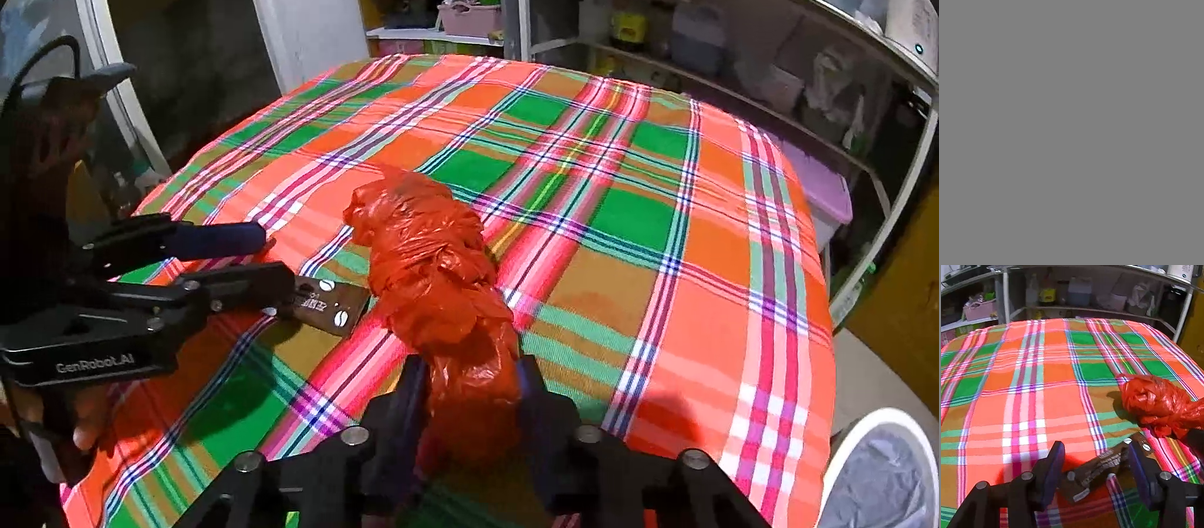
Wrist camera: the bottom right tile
1. Estimate depth: the brown snack wrapper located at (x=1099, y=468).
About 11.7 cm from the camera.
2. Calculate the distance from the spot at pixel (x=969, y=480) to the brown snack wrapper located at (x=1099, y=468).
Somewhere around 11.7 cm.
3. camera to the spot at pixel (x=1047, y=298) distance pls
Around 96.0 cm.
4. distance camera the spot at pixel (x=1088, y=330)
Roughly 33.4 cm from the viewpoint.
